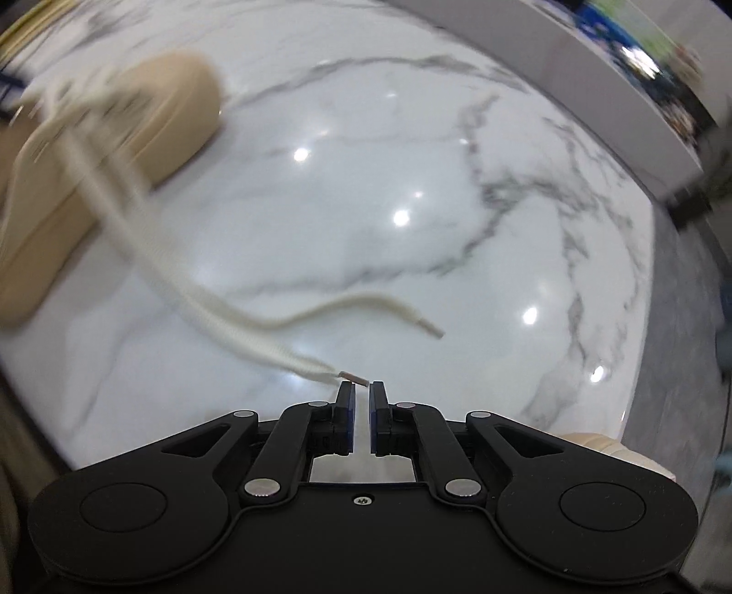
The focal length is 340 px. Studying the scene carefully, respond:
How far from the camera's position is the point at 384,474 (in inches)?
7.17

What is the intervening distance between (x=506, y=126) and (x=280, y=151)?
229 millimetres

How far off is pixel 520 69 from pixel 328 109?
1.317m

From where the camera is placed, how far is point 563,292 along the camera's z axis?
0.247m

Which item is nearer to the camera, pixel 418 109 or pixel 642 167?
pixel 418 109

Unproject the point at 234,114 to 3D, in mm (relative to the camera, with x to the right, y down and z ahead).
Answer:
(-104, -155, 230)

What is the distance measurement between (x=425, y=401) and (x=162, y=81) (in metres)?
0.265

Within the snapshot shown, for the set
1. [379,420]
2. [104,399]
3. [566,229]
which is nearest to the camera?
[379,420]

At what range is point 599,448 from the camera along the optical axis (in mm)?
158

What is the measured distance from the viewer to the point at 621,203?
31.3 cm

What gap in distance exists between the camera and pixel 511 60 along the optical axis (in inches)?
40.59

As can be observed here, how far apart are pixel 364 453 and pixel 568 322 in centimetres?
18.8

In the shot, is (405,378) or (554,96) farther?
(554,96)

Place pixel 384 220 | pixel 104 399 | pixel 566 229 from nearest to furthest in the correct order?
1. pixel 104 399
2. pixel 384 220
3. pixel 566 229

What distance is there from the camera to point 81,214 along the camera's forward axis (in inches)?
6.19

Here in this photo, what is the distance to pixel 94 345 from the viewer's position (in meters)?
0.164

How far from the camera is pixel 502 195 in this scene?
0.854 feet

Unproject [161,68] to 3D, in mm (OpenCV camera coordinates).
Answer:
(-136, -162, 158)

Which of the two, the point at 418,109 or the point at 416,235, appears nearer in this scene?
the point at 416,235

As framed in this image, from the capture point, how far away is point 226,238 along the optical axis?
202 millimetres

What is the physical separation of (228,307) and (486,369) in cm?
16.6

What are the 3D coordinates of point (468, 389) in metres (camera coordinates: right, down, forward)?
(0.067, 0.052, 0.207)

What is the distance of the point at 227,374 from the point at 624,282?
14.10 inches
